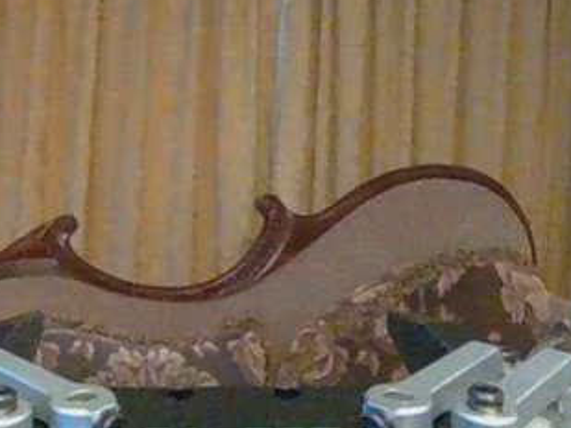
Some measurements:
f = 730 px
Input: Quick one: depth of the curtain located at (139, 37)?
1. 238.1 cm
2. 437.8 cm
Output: 1
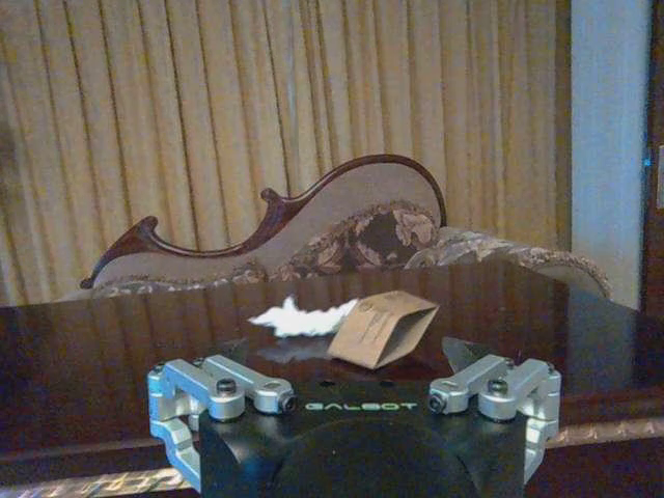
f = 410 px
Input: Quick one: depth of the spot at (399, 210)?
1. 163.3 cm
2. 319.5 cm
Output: 1
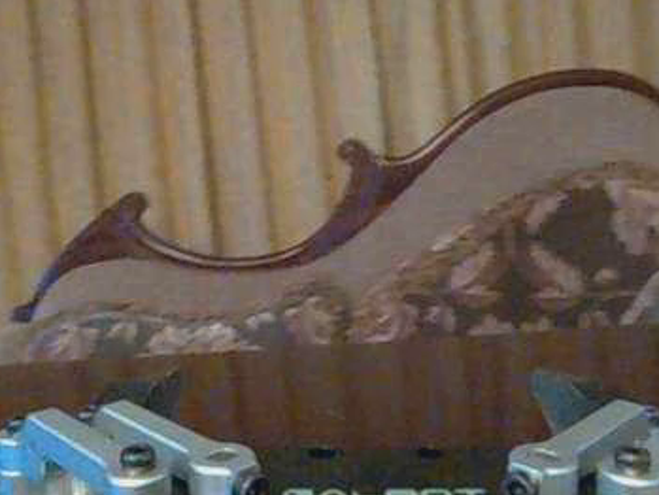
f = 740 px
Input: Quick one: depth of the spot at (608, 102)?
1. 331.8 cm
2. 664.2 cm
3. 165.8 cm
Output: 3
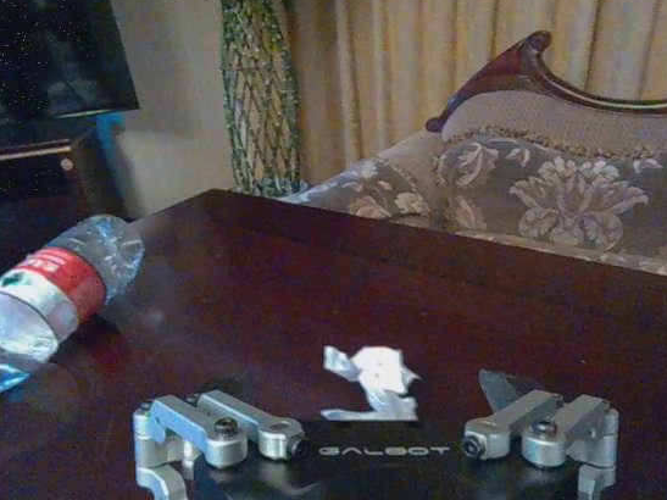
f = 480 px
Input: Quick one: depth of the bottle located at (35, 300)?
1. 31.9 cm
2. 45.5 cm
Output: 1
